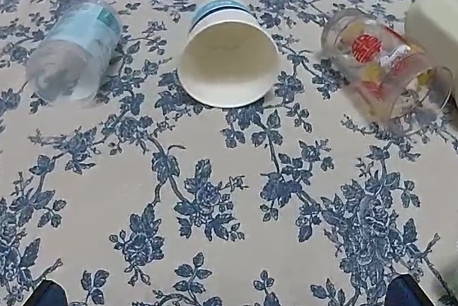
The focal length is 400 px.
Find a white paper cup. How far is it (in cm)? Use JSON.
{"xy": [229, 61], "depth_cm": 27.1}
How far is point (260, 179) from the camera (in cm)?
25.1
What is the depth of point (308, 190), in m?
0.246
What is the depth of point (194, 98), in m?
0.298
